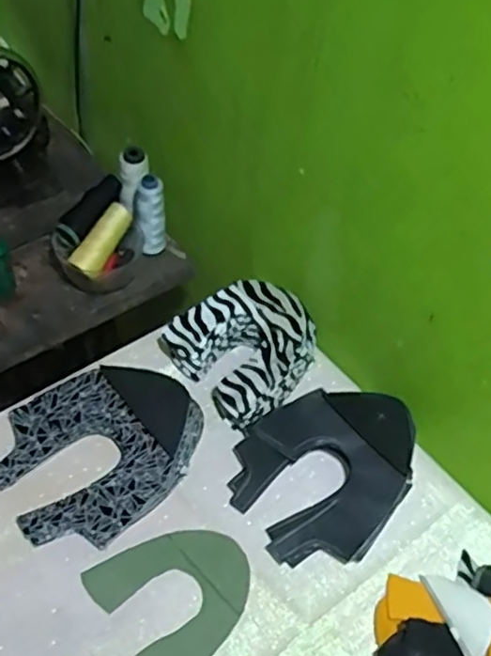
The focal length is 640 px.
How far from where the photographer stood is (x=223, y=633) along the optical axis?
2.034 feet

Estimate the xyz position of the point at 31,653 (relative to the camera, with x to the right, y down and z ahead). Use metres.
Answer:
(-0.213, 0.323, 0.583)

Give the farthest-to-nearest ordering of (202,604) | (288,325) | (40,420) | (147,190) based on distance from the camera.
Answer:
(147,190) > (288,325) > (40,420) > (202,604)

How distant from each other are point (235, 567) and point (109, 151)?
715mm

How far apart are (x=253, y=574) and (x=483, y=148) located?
0.46 metres

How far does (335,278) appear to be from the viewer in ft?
2.64

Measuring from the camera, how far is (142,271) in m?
0.95

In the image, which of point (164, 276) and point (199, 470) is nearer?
point (199, 470)

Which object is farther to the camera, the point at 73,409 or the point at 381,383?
the point at 381,383

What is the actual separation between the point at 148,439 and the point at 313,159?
1.192 feet

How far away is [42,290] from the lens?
36.33 inches

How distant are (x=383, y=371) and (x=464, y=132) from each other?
0.30 metres

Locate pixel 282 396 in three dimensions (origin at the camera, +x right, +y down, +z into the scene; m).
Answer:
(0.045, 0.089, 0.800)

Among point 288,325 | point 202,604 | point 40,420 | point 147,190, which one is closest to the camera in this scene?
point 202,604

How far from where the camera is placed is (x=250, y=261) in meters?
0.93

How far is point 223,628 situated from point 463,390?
370 millimetres

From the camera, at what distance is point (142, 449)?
71.3 centimetres

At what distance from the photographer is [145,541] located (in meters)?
0.68

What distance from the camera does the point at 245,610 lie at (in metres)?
0.64

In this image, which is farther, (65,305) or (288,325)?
(65,305)

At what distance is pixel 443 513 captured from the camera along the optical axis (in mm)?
749

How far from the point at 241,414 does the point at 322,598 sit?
0.23 meters

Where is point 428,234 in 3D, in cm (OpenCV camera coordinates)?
(17.9, -8.5, 67.1)
